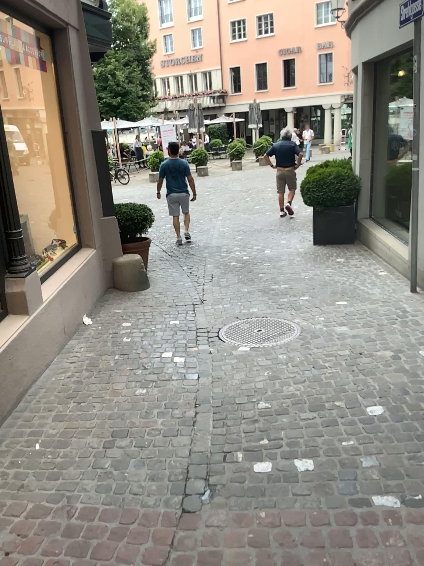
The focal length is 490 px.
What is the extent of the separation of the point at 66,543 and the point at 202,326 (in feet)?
8.85

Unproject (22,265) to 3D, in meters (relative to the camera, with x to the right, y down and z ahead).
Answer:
(-1.44, -0.13, 3.72)

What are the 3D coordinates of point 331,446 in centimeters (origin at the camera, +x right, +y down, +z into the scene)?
(64, 88, 266)

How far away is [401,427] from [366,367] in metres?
0.78

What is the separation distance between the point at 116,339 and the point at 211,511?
2.34 m

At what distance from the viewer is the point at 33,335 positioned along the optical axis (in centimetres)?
351

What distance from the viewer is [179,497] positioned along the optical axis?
7.76 ft

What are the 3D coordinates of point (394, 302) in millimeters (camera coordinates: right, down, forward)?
(1778, 194, 4795)

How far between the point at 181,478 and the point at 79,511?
511 mm

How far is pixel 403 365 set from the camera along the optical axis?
3467 millimetres

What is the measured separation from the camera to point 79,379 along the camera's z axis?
3621 mm

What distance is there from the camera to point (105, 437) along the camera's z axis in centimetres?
290

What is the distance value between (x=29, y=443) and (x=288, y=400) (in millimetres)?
1587

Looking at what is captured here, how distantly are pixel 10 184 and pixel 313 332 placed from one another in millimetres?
2712

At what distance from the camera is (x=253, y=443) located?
9.06ft

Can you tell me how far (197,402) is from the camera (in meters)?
3.25

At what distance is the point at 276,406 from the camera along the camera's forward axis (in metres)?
3.11

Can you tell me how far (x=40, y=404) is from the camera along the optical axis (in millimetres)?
3246
